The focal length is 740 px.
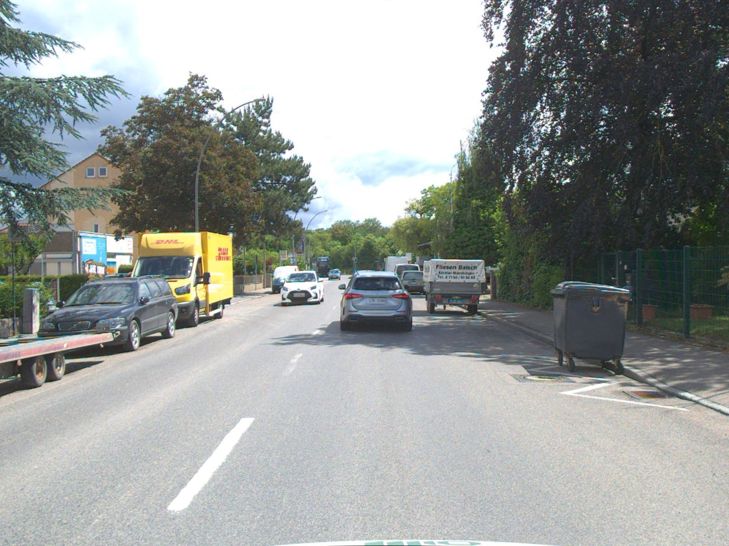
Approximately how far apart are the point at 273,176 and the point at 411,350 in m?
36.0

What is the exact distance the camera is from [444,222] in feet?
143

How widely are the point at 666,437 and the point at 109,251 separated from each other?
54.9 meters

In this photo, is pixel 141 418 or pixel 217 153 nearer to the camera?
pixel 141 418

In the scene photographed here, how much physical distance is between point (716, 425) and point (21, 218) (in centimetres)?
1724

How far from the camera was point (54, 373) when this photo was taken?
1081 centimetres

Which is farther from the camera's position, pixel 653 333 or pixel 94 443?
pixel 653 333

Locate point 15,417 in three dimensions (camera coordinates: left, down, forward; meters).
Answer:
(3.80, 1.51, 8.14)

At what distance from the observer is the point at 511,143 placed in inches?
738

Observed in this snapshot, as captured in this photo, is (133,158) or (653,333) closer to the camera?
(653,333)

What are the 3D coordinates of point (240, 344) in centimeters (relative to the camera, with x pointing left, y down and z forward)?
(257, 142, 1539)

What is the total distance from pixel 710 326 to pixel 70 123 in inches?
562

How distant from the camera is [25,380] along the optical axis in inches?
398

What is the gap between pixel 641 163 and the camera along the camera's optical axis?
57.6 feet

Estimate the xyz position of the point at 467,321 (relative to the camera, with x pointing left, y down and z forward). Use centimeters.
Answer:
(-305, 136, 2169)

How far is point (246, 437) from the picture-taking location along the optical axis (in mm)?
6755

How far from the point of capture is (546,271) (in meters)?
25.0

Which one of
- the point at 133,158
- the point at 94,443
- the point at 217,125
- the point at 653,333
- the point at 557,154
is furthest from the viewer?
the point at 217,125

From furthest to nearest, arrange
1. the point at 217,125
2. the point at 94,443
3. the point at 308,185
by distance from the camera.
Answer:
the point at 308,185, the point at 217,125, the point at 94,443

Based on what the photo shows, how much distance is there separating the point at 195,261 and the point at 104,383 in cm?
1179

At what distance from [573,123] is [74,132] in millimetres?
11546

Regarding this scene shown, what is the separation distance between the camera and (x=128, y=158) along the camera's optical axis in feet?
134

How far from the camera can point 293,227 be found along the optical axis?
51.7 meters
